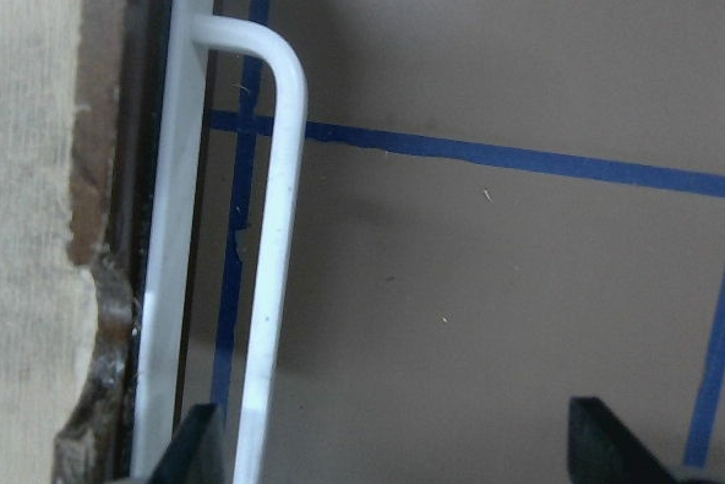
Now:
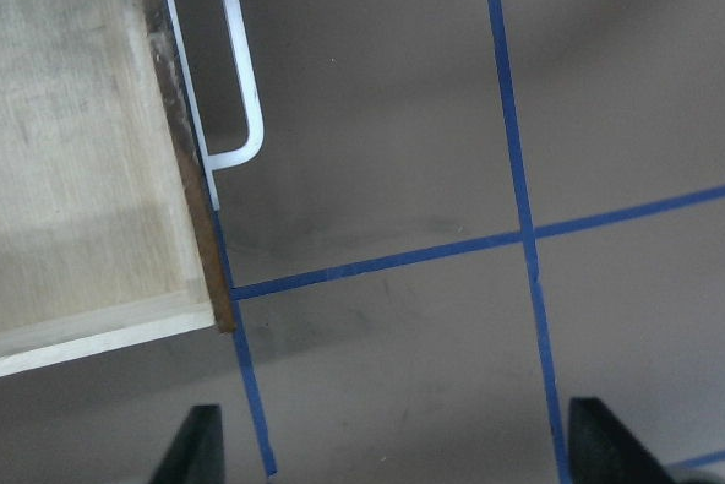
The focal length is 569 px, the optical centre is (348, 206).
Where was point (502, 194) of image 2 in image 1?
out of view
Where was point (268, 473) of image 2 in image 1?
out of view
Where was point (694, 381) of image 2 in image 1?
out of view
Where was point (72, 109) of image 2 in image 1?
[10, 376]
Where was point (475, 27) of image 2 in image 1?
[692, 349]
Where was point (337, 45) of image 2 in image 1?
[467, 304]
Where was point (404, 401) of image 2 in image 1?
out of view
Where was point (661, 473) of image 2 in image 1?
on the gripper
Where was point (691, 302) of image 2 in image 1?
out of view
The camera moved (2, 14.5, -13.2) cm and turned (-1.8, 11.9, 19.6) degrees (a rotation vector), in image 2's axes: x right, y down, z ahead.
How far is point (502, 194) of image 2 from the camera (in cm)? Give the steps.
Same point in image 1: out of view, so can't triangulate
Depth ≈ 45.0 cm
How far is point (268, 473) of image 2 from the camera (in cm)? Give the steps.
Same point in image 1: out of view, so can't triangulate
Depth ≈ 46.0 cm
